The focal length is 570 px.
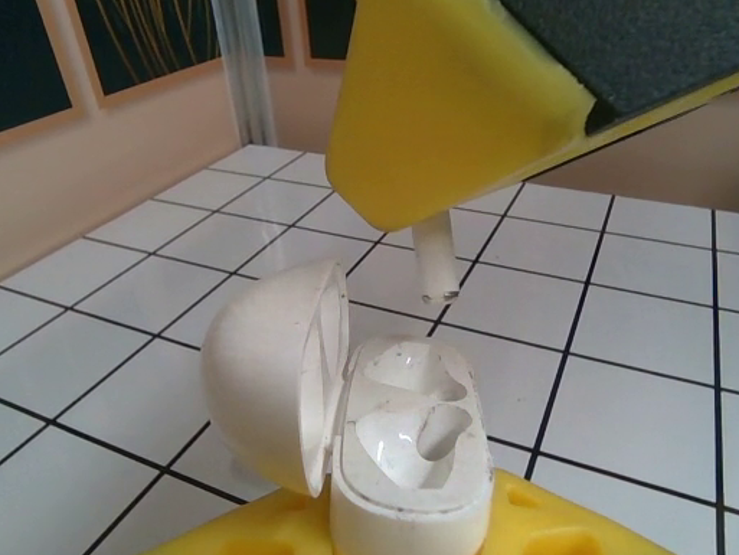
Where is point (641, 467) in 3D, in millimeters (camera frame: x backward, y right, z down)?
(-321, 159, 111)

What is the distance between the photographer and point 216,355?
7.0 centimetres

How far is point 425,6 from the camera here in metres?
0.066

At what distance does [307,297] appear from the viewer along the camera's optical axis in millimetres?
76

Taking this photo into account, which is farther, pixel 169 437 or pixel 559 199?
pixel 559 199

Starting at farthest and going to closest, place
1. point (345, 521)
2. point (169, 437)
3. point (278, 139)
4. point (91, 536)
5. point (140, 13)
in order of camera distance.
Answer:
point (278, 139), point (140, 13), point (169, 437), point (91, 536), point (345, 521)

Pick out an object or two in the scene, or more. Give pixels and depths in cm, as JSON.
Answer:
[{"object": "tiled table", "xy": [648, 384], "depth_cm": 37.8}, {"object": "charging case", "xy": [411, 477], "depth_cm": 6.9}]

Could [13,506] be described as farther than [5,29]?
No

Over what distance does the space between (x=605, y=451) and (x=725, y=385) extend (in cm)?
11.1

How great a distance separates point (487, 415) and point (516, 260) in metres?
0.200

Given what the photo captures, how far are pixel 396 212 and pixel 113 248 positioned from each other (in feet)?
1.850

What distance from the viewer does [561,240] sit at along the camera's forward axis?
1.812ft

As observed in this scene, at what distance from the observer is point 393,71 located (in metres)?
0.072

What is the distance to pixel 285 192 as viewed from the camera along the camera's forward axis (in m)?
0.681

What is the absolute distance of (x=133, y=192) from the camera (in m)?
0.713

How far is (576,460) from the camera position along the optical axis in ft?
1.077

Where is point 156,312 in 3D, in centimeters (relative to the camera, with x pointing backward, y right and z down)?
(-48.3, -17.9, 2.9)
